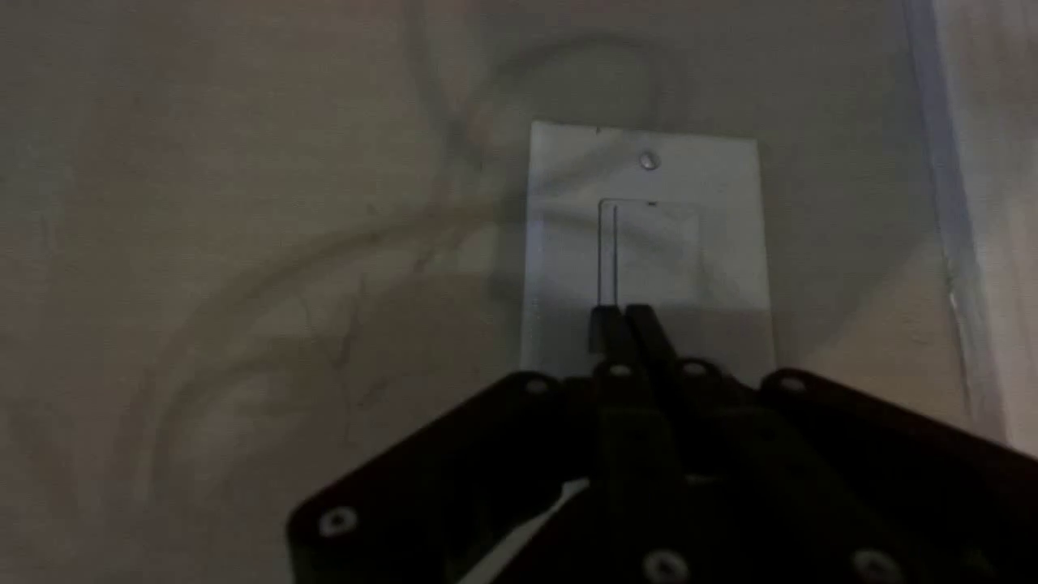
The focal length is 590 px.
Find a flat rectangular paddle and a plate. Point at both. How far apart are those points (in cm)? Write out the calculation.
Flat rectangular paddle: pixel (661, 251), depth ≈ 19.7 cm
Plate: pixel (559, 244), depth ≈ 19.4 cm
Gap across the image ≈ 3.4 cm
Depth gap = 19.7 - 19.4 = 0.3 cm
Straight-line distance = √(gap across the image² + depth gap²) = √(3.4² + 0.3²) = 3.4 cm
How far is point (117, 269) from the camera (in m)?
0.181
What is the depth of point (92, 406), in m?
0.170
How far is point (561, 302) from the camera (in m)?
0.189
